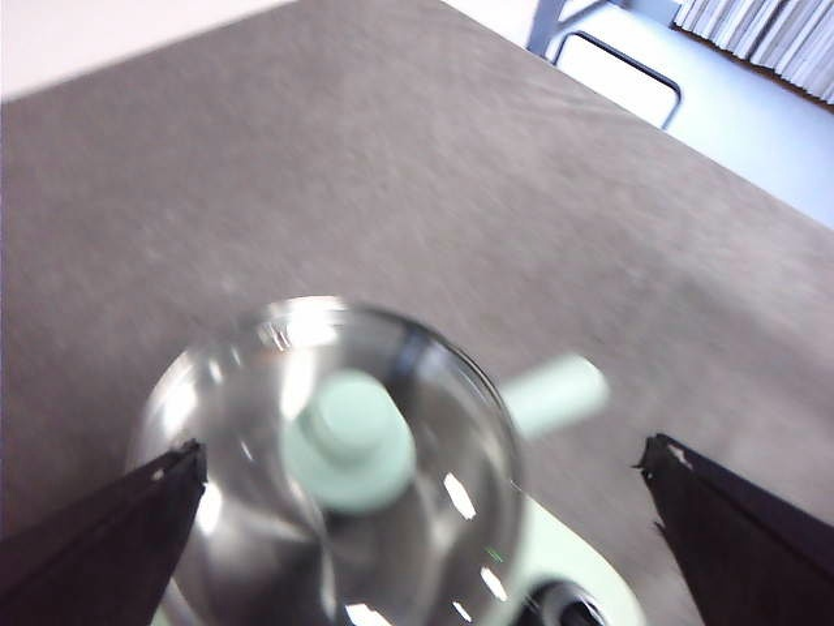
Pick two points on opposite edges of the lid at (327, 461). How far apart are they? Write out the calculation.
True size ≈ 15.4 cm
Opposite edges: (129, 461), (516, 461)
Size in pixels = 516 − 129 = 387 px
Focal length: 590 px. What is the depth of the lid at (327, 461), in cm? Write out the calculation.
Distance = focal length × true size / size in pixels = 590 × 15.4 / 387 = 23.5 cm
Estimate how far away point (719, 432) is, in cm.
47.9
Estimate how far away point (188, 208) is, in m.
0.495
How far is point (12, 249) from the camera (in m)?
0.434
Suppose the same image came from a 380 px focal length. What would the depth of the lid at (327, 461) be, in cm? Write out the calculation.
Distance = focal length × true size / size in pixels = 380 × 15.4 / 387 = 15.1 cm
